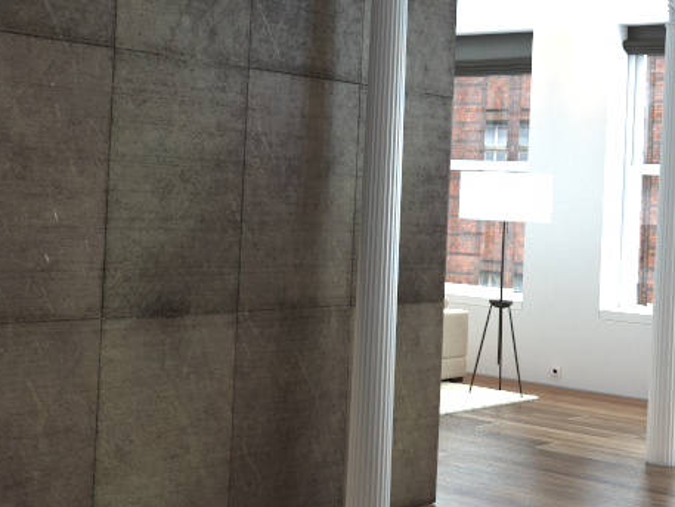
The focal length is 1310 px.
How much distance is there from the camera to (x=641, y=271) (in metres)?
11.1

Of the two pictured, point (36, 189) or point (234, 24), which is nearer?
point (36, 189)

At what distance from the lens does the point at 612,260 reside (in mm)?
11076

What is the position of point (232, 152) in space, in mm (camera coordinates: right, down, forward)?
(-426, -409, 5315)

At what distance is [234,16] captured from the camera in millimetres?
5264

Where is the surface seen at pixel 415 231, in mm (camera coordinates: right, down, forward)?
(370, -110, 6386)

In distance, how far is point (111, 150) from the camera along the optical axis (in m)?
4.78

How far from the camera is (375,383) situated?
571cm

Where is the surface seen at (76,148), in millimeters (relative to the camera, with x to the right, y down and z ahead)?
(-940, -376, 4645)

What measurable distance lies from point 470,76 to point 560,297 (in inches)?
87.5

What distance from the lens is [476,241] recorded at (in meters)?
12.0

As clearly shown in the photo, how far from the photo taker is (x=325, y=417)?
233 inches

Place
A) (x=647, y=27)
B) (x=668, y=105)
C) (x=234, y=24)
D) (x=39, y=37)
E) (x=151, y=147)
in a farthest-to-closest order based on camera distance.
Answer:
(x=647, y=27) > (x=668, y=105) > (x=234, y=24) > (x=151, y=147) > (x=39, y=37)

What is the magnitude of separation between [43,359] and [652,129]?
7.52m

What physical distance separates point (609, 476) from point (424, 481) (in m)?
1.52

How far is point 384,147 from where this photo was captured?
567cm

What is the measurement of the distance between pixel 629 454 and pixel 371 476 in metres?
3.11

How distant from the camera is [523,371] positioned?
447 inches

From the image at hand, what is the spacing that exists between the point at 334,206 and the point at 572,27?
5771 millimetres

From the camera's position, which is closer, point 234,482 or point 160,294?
point 160,294

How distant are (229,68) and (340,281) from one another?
1188mm

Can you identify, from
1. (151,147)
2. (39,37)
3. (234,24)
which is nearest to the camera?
(39,37)

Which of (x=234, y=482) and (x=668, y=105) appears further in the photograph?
(x=668, y=105)
